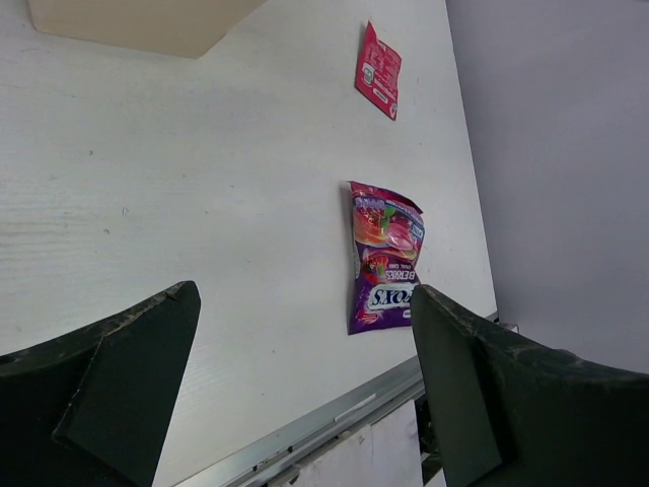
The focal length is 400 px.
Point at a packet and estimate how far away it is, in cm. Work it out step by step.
Location: (386, 222)
Edge pixels: (385, 328), (387, 189)
Size in the image = sqrt((387 - 385)^2 + (328 - 189)^2) = 139 px
True size ≈ 16.8 cm
Depth = focal length * true size / size in the image = 400 * 16.8 / 139 = 48.3 cm
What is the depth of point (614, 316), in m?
0.681
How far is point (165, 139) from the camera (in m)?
0.317
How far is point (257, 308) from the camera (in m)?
0.360
